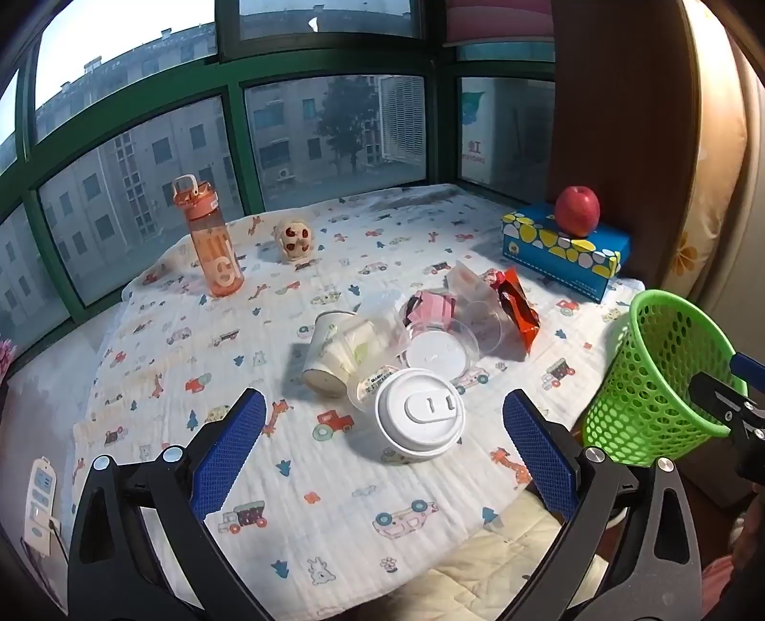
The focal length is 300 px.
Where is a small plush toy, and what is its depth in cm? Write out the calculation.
Position in the image: (293, 236)
Endpoints: (279, 246), (311, 230)
Size in pixels = √((311 - 279)² + (246 - 230)²) = 36 px
Real size ≈ 7.1 cm
Depth = focal length × real size / size in pixels = 300 × 7.1 / 36 = 59.2 cm
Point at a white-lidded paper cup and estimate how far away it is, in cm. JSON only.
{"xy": [418, 408], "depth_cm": 25.8}
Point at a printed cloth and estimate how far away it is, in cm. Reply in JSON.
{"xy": [328, 525], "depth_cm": 20.4}
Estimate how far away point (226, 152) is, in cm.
57.0
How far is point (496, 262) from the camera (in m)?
0.522
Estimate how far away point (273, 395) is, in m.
0.326
